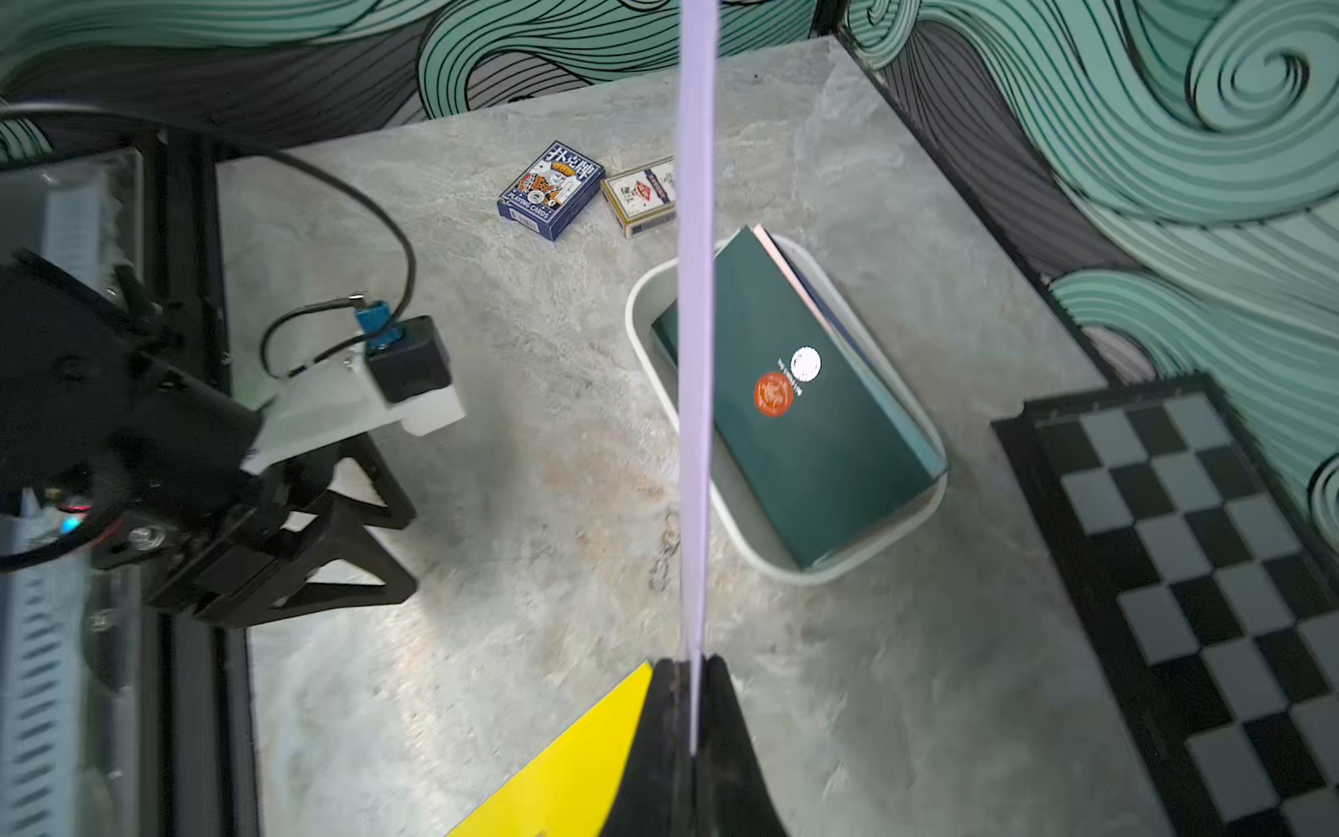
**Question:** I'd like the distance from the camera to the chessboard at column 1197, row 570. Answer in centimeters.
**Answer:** 34.2 cm

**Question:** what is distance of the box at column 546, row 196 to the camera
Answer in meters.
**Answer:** 0.456 m

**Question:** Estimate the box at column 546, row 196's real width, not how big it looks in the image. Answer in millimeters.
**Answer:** 68 mm

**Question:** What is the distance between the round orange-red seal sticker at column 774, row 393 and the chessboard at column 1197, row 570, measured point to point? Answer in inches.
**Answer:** 13.0 in

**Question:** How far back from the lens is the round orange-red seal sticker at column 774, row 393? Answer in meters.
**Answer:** 0.348 m

